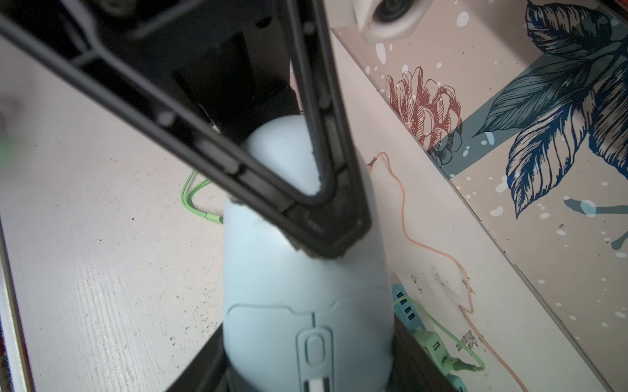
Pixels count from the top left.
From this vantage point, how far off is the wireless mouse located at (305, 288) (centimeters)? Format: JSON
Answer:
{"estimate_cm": 6.0}
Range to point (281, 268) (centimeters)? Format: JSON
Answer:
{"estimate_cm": 6.1}
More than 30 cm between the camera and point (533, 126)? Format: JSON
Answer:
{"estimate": true}
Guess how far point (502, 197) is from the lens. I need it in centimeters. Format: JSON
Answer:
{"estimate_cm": 49.4}
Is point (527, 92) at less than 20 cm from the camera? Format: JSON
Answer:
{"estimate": false}
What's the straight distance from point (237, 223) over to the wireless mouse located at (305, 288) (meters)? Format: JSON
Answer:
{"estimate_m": 0.027}
